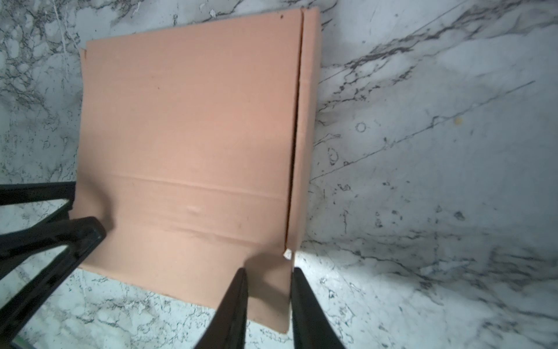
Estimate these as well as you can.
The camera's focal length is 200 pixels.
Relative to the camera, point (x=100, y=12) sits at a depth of 19.8 cm.
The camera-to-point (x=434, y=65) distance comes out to 10.7 cm.
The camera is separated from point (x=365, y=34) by 11.8 cm.
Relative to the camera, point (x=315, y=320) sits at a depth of 6.3 cm.
